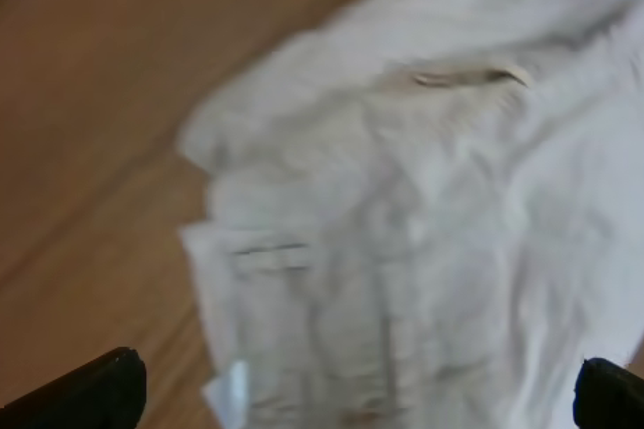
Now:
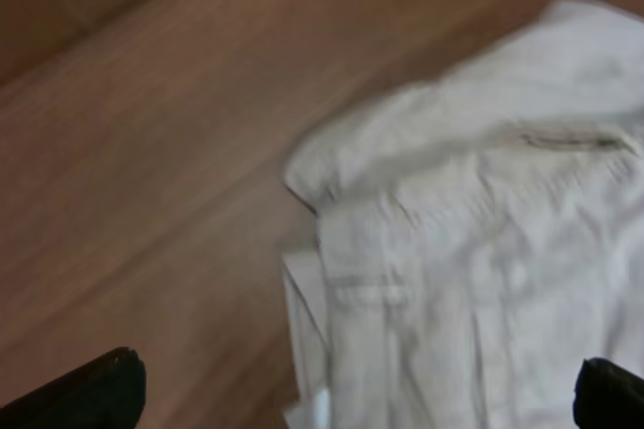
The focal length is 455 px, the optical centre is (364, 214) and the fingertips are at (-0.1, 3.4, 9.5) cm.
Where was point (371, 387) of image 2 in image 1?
[281, 355]
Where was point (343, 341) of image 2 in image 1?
[249, 312]
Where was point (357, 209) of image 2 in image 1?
[246, 175]
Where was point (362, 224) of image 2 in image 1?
[253, 189]
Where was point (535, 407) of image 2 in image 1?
[444, 362]
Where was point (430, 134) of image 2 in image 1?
[320, 85]
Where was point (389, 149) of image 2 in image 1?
[280, 106]
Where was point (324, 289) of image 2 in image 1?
[224, 260]
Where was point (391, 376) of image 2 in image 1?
[300, 343]
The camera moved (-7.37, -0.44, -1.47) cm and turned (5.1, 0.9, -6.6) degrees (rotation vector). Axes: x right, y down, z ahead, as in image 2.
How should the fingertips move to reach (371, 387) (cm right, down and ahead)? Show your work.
Match in image 1: (281, 355)
Lens distortion: small
Without the rotation = (281, 355) rotated by (-5.1, -0.9, 6.6) degrees = (252, 390)
Disparity in x = 252 − 371 = -119 px
Pixels from centre = 252 − 364 = -112 px
Depth = (focal length × move right − pixels from centre × move ahead) ÷ disparity = (455 × (-7.37) − (-112) × (-1.47)) ÷ (-119) = (-3353.35 − 164.64) ÷ (-119) = -3517.99 ÷ (-119) = 29.6 cm
Right of the camera = (x − centre x) × depth ÷ focal length = (371 − 364) × 29.6 ÷ 455 = 0.5 cm
Down from the camera = (y − centre y) × depth ÷ focal length = (387 − 214) × 29.6 ÷ 455 = 11.3 cm
From the fingertips = (right, down, depth) − fingertips = (0.5, 11.3, 29.6) − (-0.1, 3.4, 9.5) = (0.6, 7.9, 20.1) cm
Between the fingers? no
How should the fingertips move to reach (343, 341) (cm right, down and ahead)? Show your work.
Match in image 1: (249, 312)
Lens distortion: small
Without the rotation = (249, 312) rotated by (-5.1, -0.9, 6.6) degrees = (226, 341)
Disparity in x = 226 − 343 = -117 px
Pixels from centre = 226 − 364 = -138 px
Depth = (focal length × move right − pixels from centre × move ahead) ÷ disparity = (455 × (-7.37) − (-138) × (-1.47)) ÷ (-117) = (-3353.35 − 202.86) ÷ (-117) = -3556.21 ÷ (-117) = 30.4 cm
Right of the camera = (x − centre x) × depth ÷ focal length = (343 − 364) × 30.4 ÷ 455 = -1.4 cm
Down from the camera = (y − centre y) × depth ÷ focal length = (341 − 214) × 30.4 ÷ 455 = 8.5 cm
From the fingertips = (right, down, depth) − fingertips = (-1.4, 8.5, 30.4) − (-0.1, 3.4, 9.5) = (-1.3, 5.1, 20.9) cm
Between the fingers? no
